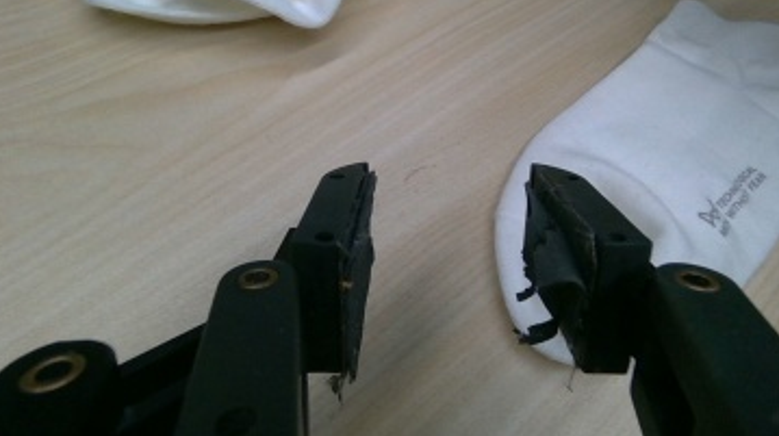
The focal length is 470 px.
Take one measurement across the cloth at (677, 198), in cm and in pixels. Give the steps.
Actual size ≈ 8.1 cm
Edge pixels: (582, 97), (749, 274)
Apparent size = sqrt((749 - 582)^2 + (274 - 97)^2) = 243 px
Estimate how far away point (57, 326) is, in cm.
11.5
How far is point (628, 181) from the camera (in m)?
0.153
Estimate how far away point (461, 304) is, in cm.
13.3
